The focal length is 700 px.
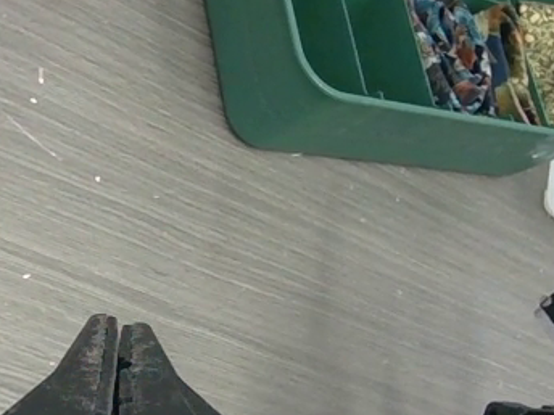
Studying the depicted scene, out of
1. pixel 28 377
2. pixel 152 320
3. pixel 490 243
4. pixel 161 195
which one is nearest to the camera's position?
pixel 28 377

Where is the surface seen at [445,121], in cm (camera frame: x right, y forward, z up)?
(9.7, 45.0, 5.0)

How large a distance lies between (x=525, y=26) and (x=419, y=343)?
246 mm

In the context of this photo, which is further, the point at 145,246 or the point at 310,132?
the point at 310,132

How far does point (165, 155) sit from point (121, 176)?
0.113 feet

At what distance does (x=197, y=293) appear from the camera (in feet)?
1.28

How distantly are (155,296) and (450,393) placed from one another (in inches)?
8.80

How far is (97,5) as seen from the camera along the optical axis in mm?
420

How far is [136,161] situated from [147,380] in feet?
1.00

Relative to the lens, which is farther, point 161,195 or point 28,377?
point 161,195

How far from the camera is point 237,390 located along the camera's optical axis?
1.257 ft

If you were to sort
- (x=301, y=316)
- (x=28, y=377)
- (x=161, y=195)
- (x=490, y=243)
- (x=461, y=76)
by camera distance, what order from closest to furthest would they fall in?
(x=28, y=377)
(x=161, y=195)
(x=301, y=316)
(x=461, y=76)
(x=490, y=243)

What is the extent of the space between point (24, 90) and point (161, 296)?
136 mm

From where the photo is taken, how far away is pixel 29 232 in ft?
1.11

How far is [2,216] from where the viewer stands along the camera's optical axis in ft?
1.09

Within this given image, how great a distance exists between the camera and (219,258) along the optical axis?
408 mm

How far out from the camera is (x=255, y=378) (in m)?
0.39

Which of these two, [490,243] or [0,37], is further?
[490,243]

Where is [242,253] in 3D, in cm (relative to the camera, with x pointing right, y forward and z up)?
(-2.2, 42.0, -2.8)

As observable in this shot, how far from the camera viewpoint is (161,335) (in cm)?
36.6

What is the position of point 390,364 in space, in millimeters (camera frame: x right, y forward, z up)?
(70, 461, -100)

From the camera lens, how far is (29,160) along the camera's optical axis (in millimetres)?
354

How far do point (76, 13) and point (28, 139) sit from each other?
94 mm
